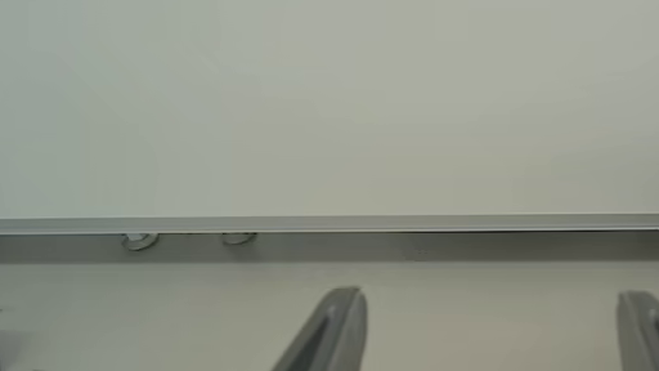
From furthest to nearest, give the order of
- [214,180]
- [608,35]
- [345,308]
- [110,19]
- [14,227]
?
[14,227] → [214,180] → [110,19] → [608,35] → [345,308]

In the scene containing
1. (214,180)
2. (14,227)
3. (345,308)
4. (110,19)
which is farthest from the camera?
(14,227)

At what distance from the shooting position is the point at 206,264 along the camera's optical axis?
0.731 metres

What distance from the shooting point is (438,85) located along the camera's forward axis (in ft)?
1.711

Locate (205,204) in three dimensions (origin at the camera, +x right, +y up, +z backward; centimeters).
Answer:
(-11.7, -2.1, -65.2)

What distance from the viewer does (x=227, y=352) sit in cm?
61.9

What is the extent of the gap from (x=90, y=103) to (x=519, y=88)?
14.46 inches

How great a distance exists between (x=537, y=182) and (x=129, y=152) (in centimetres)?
37.4

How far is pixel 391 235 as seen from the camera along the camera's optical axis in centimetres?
71.3

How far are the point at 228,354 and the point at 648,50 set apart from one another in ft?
1.507

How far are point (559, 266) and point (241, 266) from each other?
345 mm

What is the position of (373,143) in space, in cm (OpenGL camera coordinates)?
(4.0, 3.6, -56.9)

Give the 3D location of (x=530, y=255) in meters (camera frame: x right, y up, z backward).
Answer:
(0.212, -0.074, -0.642)

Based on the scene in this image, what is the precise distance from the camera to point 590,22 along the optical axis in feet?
1.515

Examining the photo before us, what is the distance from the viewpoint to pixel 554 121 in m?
0.517

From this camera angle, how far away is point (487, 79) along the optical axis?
0.509 m

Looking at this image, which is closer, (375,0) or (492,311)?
(375,0)

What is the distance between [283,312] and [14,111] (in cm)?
29.5

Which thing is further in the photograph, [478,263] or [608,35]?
[478,263]

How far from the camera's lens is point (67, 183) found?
26.35 inches

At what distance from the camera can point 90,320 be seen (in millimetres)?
693

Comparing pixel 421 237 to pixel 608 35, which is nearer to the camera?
pixel 608 35

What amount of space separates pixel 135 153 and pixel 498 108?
0.333 metres
